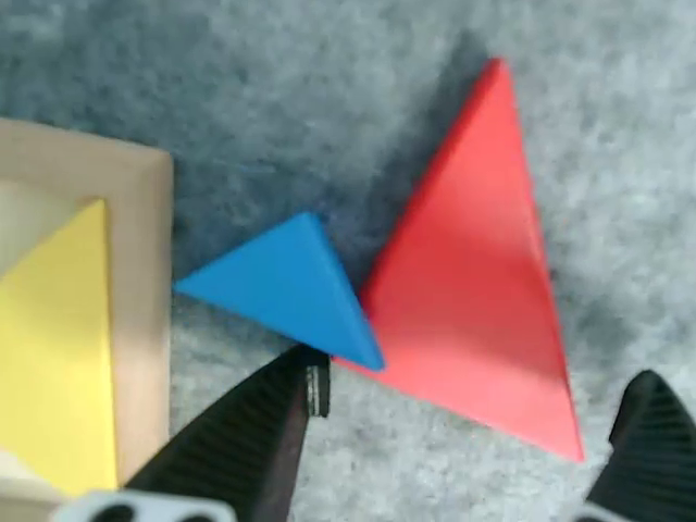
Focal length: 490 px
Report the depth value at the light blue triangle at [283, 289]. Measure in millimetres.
101 mm

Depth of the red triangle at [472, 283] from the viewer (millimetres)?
98 mm

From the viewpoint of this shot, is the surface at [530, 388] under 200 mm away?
yes

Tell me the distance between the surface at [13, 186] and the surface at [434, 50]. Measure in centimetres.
8.4 cm

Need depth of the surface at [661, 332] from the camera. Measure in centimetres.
11.2 cm

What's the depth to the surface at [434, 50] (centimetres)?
8.8 cm

